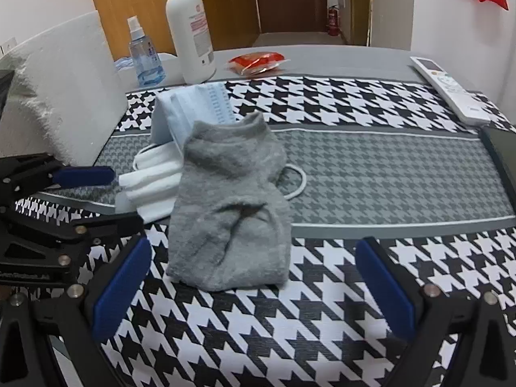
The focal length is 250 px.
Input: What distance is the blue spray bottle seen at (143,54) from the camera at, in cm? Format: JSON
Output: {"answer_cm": 35}
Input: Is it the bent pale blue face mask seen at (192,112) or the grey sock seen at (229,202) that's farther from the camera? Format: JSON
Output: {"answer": "bent pale blue face mask"}
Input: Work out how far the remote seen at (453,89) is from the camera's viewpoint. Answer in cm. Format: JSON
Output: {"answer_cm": 23}
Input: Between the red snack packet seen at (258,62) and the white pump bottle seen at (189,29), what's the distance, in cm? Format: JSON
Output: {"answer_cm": 11}
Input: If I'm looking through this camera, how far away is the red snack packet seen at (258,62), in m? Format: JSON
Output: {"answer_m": 0.32}
